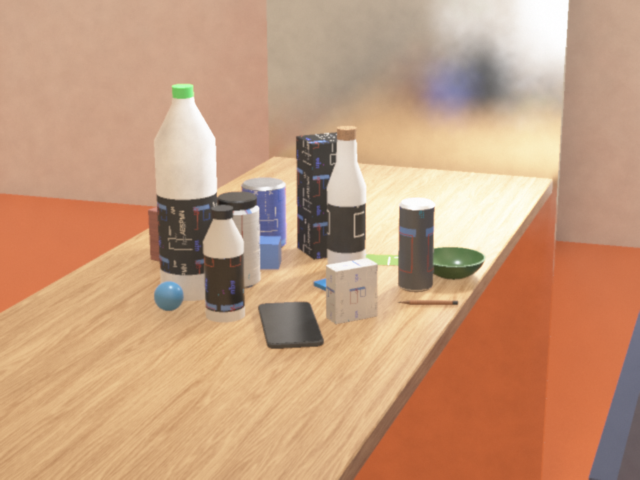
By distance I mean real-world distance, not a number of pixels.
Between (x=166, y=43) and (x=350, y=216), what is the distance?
3712mm

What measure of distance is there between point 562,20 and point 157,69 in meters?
3.319

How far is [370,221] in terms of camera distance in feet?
6.991

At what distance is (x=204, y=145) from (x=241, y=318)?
25.2 cm

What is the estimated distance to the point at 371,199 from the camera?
7.462ft

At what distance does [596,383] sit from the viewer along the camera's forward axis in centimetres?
363.5

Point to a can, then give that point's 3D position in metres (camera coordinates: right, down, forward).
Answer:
(416, 244), at (0.142, 0.007, 1.743)

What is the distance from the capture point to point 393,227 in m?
2.094

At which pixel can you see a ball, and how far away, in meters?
[168,296], 1.674 meters

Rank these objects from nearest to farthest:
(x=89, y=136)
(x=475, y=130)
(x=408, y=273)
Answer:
(x=408, y=273), (x=475, y=130), (x=89, y=136)

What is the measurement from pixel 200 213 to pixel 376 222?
1.646 ft

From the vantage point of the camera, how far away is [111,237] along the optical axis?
5.122 metres

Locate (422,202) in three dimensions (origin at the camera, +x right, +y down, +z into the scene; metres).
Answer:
(0.152, -0.056, 1.749)

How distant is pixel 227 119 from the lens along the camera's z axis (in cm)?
535.5

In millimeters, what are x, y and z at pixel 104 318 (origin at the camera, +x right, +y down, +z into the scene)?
(-305, 111, 1671)

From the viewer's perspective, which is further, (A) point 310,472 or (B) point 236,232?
(B) point 236,232

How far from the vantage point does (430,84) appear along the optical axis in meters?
2.452

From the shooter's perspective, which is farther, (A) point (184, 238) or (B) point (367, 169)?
(B) point (367, 169)

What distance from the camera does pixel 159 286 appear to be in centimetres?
168.5
